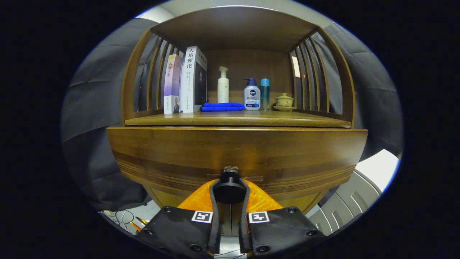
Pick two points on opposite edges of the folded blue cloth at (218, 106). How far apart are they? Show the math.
True size: about 13.5 cm
Endpoints: (201, 107), (244, 106)
Size in pixels = sqrt((244 - 201)^2 + (107 - 106)^2) = 43 px
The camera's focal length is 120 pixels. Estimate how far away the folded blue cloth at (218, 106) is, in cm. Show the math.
Distance = focal length * true size / size in pixels = 120 * 13.5 / 43 = 37.7 cm
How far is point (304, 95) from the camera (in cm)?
38.3
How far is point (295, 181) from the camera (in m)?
0.158
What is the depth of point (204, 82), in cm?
41.0
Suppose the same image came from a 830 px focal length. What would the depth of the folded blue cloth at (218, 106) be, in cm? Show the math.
Distance = focal length * true size / size in pixels = 830 * 13.5 / 43 = 260.6 cm
